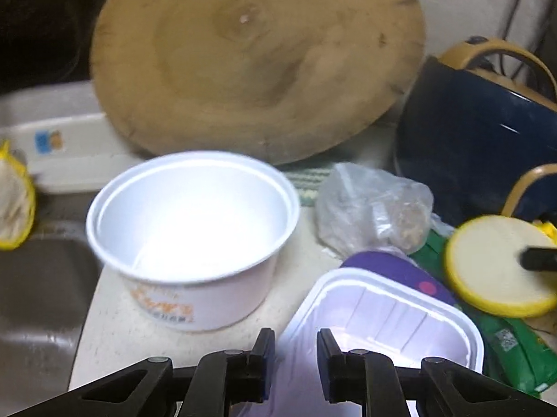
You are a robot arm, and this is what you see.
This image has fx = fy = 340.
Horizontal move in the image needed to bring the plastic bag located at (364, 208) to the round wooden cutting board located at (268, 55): left.
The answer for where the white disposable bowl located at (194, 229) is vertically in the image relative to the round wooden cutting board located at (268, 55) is down.
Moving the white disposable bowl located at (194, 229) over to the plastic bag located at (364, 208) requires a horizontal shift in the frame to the right.
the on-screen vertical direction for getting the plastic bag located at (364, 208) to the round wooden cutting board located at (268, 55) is up
